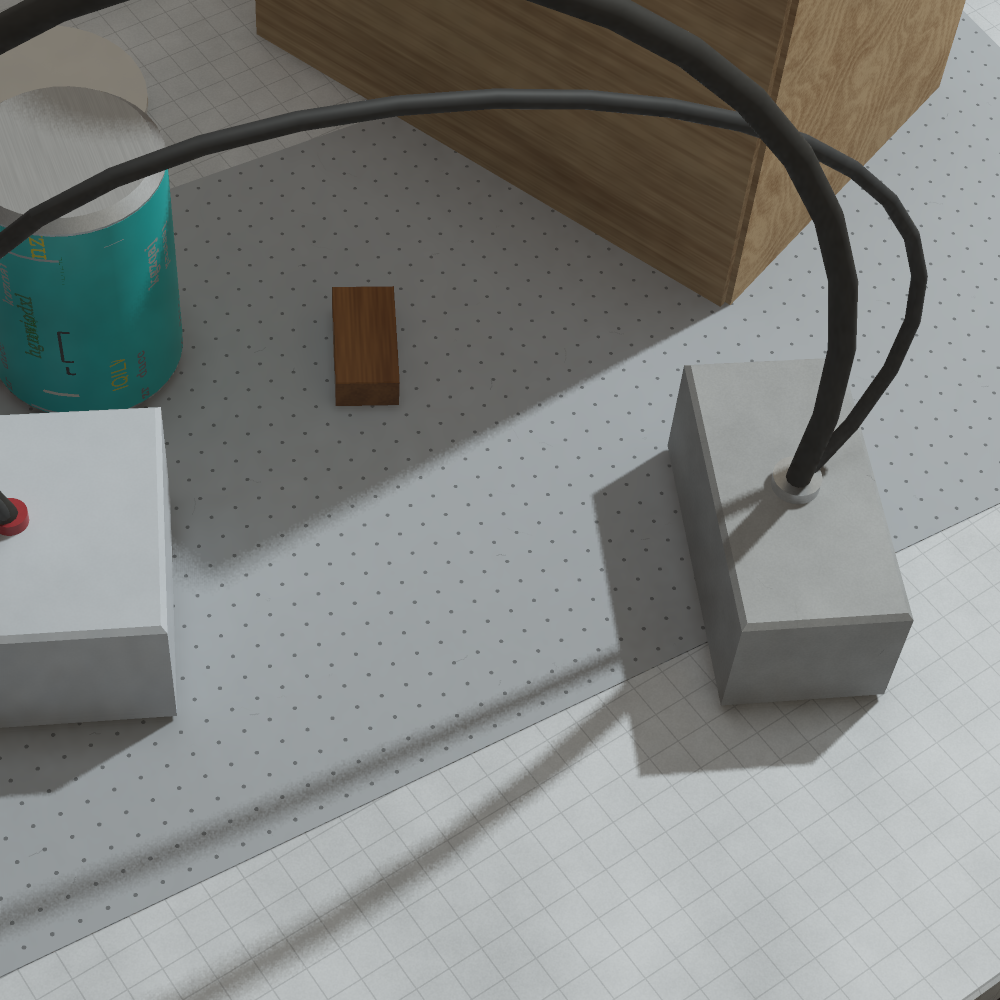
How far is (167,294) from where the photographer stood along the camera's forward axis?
79.3 cm

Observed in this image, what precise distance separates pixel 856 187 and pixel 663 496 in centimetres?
19.4

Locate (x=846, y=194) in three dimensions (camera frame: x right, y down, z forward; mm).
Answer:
(150, -132, 917)

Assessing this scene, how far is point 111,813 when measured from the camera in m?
0.720

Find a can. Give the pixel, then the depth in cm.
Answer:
(87,262), 74.6 cm

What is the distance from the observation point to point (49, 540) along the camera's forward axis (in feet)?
2.346

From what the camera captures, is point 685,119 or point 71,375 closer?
point 685,119

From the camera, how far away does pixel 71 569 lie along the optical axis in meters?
0.709

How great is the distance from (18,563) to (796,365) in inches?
11.48

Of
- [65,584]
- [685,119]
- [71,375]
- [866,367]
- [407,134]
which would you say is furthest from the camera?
[407,134]

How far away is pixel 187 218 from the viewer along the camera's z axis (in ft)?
2.902

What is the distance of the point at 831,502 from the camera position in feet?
2.465

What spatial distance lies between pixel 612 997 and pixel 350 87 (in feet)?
1.425

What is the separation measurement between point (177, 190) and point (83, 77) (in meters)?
0.078

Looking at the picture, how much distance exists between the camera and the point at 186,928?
0.697 m

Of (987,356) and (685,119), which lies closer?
(685,119)

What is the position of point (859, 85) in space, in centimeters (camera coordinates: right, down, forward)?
(14.6, -16.8, 85.9)

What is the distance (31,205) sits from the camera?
2.407ft
